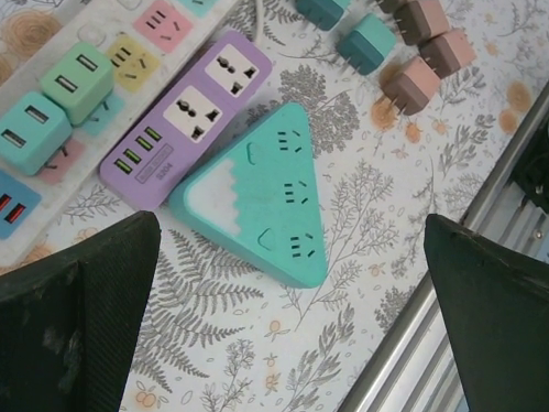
**The purple strip at (186, 117): which way does the light green plug at (76, 82) have to move to get there, right or left?**
right

**Horizontal direction for moving the purple strip at (186, 117) to the teal cube plug at (25, 132)? (left/right)**
left

**If the robot picked up the teal triangular strip at (270, 193), which way would it have to carry it in the image to reach the purple strip at (186, 117), down or up?**
up

**Hey, can you tell me if the teal cube plug at (25, 132) is wider than 2.1 centimeters? True or false?**
True.

**Looking at the picture, would you say the light green plug at (76, 82) is left or right of the teal triangular strip at (270, 193)?**
left

**Does the light green plug at (76, 82) measure more than 2 centimeters in width? True or false?**
True.

